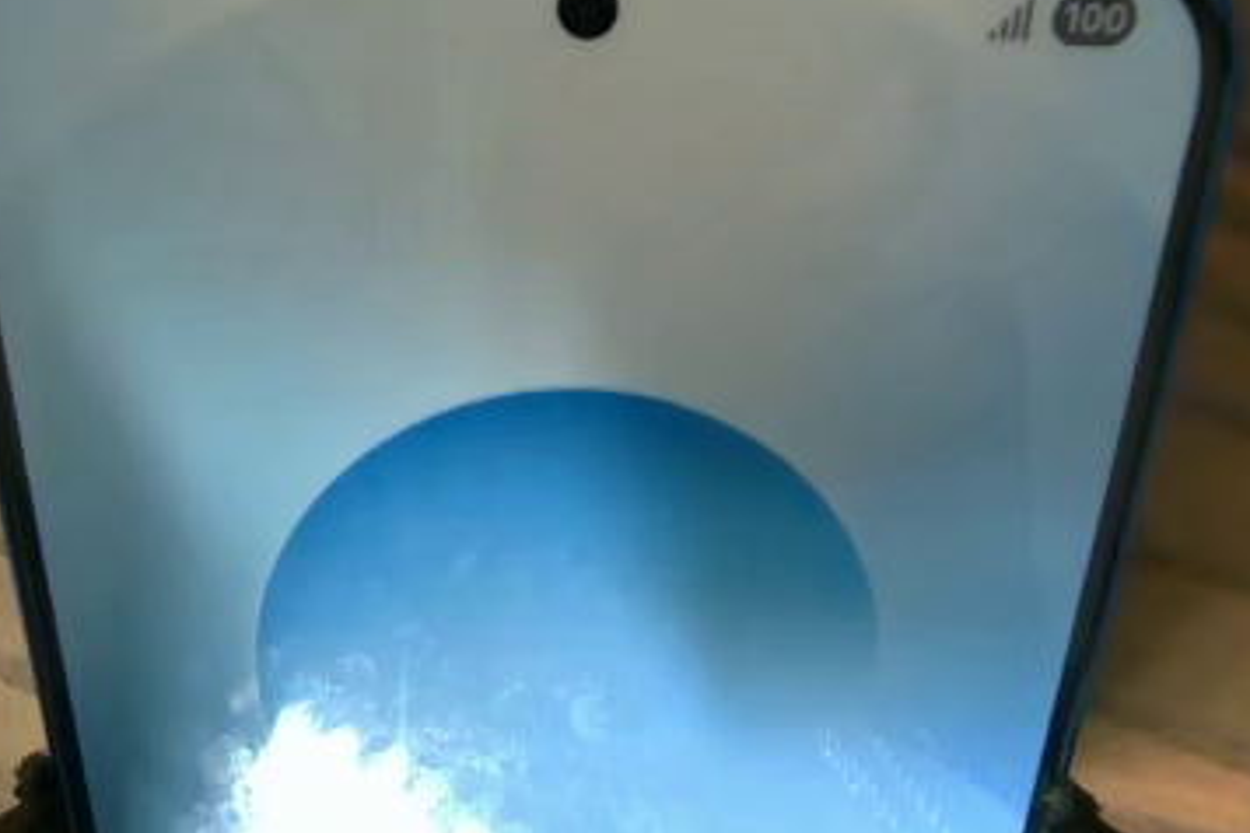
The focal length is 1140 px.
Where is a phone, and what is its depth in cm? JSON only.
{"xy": [572, 253], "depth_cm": 6.3}
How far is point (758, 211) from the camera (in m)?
0.062
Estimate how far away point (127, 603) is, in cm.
7.3
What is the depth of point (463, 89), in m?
0.059
